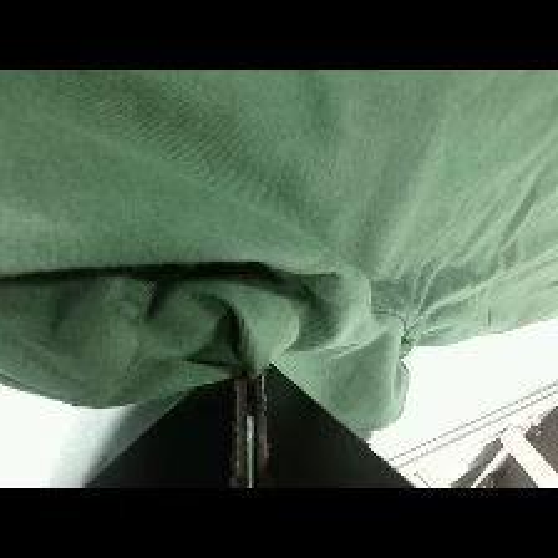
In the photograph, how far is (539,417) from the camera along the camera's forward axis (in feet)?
1.949

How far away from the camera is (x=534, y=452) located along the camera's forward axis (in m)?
0.539

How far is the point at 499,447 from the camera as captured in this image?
575mm

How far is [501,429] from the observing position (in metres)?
0.543
